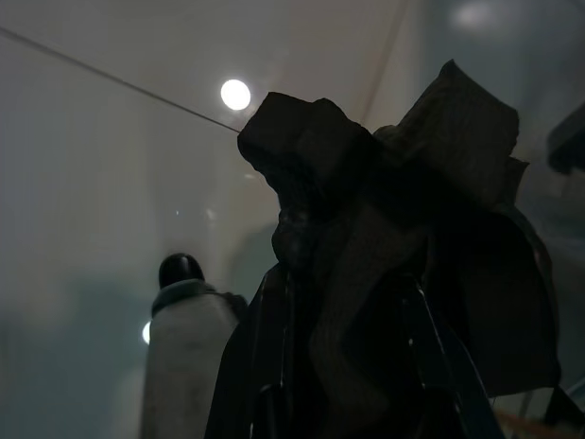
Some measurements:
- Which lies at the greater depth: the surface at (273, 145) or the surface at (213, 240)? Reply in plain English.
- The surface at (213, 240), I'd say.
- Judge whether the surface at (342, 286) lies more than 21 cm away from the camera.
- no
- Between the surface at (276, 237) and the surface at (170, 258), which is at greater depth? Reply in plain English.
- It's the surface at (170, 258).
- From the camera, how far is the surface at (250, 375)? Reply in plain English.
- Estimated at 7 cm.
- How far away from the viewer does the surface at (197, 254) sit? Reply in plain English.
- Looks like 59 cm.
